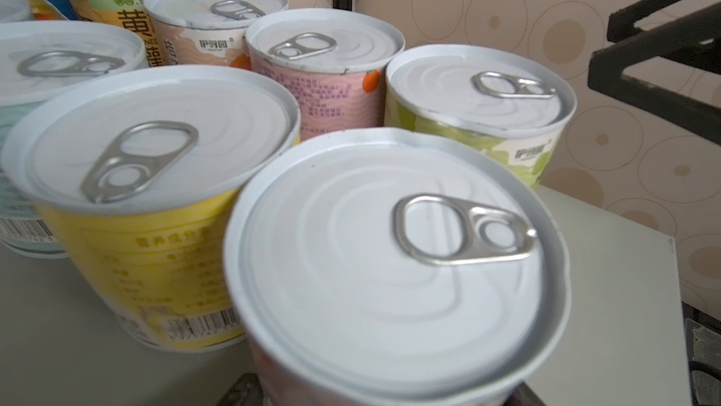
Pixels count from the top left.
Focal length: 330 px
> pointing line of jaws within 1.4 in of the pink can seen at 325,53
Nope
> which direction should the robot hand go, and how much, to face the yellow can seen at 132,159 straight on
Report lengths in inches.
2.5 in to the left and 2.3 in up
> Would the gripper still be short of the pink can seen at 325,53 after advancing 8.8 in in the direction it points?
Nope
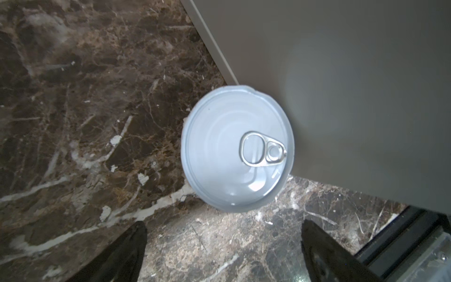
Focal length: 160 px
> which direction should the robot hand go, and how much, to face the white-lidded can straight on
Report lengths in inches.
0.4 in to the right and 1.7 in up
> Would the gripper still be short of the white-lidded can after advancing 3 in in the direction it points?
Nope
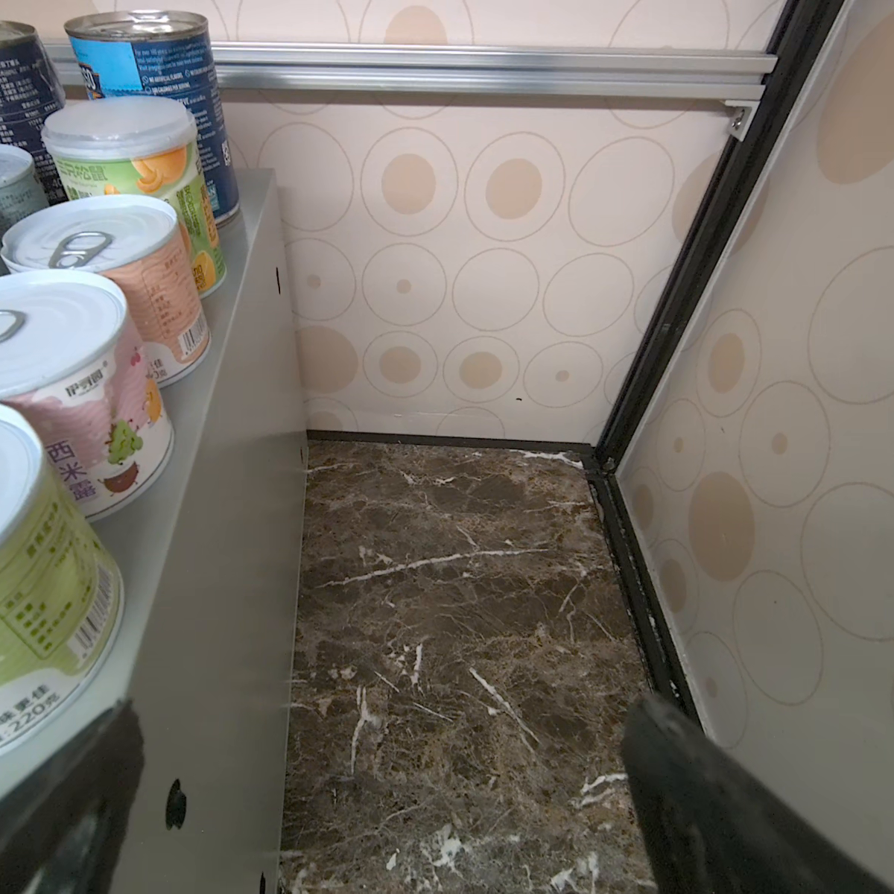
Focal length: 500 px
> which direction should the robot hand go, and how much, to face the pink can seen at 30,343 straight on
Report lengths in inches.
4.6 in to the left and 1.6 in up
> Would the gripper still be short of the pink can seen at 30,343 after advancing 2 in in the direction it points?
Yep
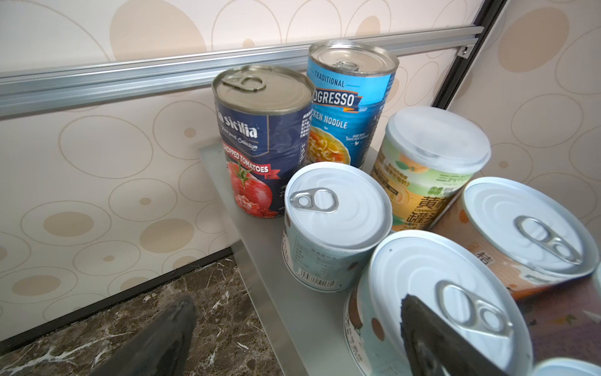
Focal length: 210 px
> which direction should the robot hand go, and how much, to face the navy-red can seen at 264,96 straight on
Report lengths in inches.
0.9 in to the left and 3.0 in up
> Would the gripper still be short of the yellow can seen at 435,149 after advancing 2 in in the direction it points?
Yep
